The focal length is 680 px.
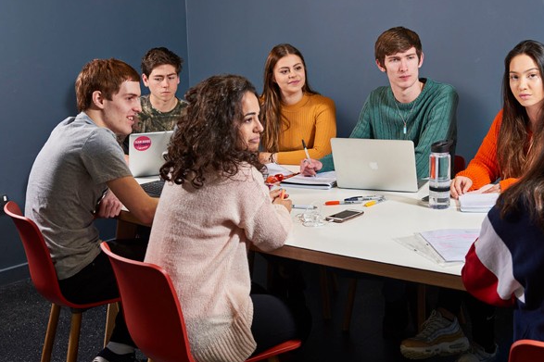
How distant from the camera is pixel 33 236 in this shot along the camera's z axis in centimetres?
219

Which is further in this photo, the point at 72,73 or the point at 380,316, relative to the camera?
the point at 72,73

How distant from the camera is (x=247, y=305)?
1.87m

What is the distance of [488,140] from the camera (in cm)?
288

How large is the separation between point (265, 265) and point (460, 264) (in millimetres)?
2391

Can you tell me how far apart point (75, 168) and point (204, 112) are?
2.24ft

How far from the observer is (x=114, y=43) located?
4224 millimetres

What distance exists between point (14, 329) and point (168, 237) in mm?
1755

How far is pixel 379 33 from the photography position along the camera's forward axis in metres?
3.82

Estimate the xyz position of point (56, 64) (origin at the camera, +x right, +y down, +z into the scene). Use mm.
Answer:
(-1214, -661, 3922)

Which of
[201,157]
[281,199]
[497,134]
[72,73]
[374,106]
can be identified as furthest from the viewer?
[72,73]

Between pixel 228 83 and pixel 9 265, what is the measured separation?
2486 millimetres

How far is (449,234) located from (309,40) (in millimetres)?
2375

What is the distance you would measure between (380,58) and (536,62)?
2.64 feet

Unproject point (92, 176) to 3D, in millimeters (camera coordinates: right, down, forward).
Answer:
(-599, -16, 2316)

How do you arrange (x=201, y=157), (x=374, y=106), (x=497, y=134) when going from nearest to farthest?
(x=201, y=157) < (x=497, y=134) < (x=374, y=106)

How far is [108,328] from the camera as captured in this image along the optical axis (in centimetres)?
274

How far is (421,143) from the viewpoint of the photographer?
10.3 ft

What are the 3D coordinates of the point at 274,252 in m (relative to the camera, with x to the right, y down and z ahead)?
(0.01, 0.21, 2.01)

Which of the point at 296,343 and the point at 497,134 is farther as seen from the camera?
the point at 497,134

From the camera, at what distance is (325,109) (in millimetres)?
3614

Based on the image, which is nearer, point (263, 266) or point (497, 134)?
point (497, 134)

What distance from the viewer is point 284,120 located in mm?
3682
